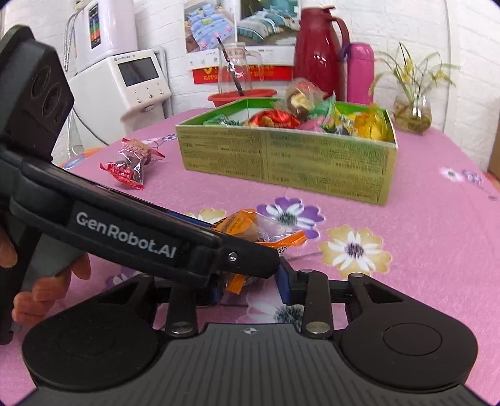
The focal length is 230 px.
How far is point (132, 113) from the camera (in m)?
0.681
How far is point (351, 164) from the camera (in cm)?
21.5
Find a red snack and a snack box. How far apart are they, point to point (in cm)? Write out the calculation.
Red snack: at (277, 119), depth ≈ 27.5 cm
Snack box: at (346, 166), depth ≈ 22.0 cm
Difference in the image plane ≈ 9.3 cm
Depth difference = 27.5 - 22.0 = 5.5 cm
Total distance = sqrt(difference in the image plane^2 + depth difference^2) = sqrt(9.3^2 + 5.5^2) = 10.8 cm
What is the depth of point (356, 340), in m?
0.048
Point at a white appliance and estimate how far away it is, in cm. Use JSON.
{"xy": [120, 95], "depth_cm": 60.7}
